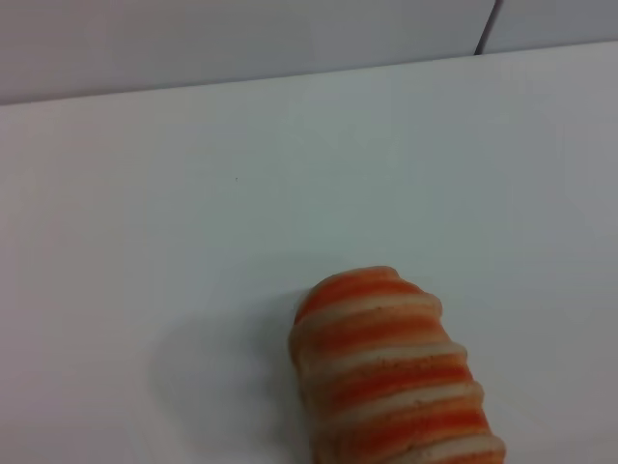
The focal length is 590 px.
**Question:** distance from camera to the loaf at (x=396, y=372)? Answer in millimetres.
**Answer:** 203 mm

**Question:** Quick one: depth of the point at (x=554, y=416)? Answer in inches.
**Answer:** 9.8 in

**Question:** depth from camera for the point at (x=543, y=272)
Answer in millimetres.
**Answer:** 289 mm

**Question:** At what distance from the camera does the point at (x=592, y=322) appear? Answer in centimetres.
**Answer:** 27.4 cm

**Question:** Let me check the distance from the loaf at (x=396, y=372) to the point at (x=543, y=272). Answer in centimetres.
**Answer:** 12.4 cm

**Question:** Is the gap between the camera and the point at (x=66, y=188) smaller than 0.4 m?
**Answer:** yep

